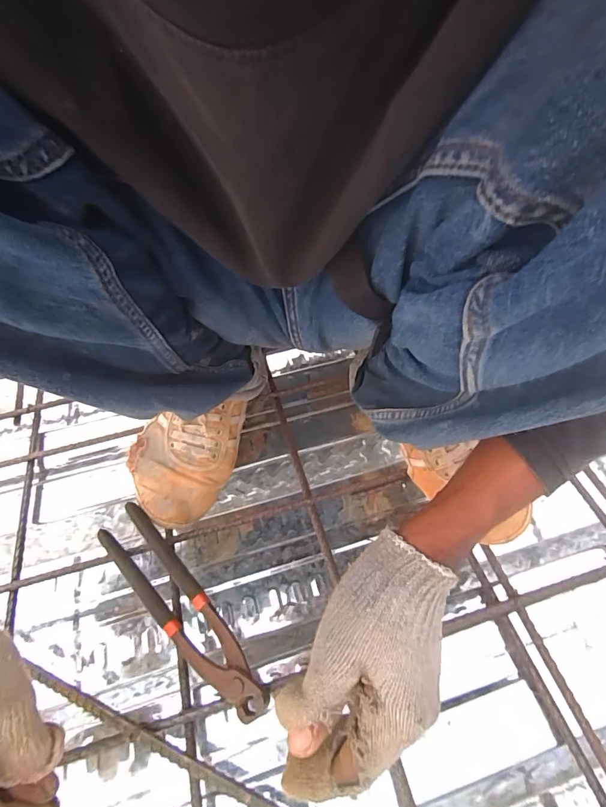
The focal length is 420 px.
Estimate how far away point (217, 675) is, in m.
0.365
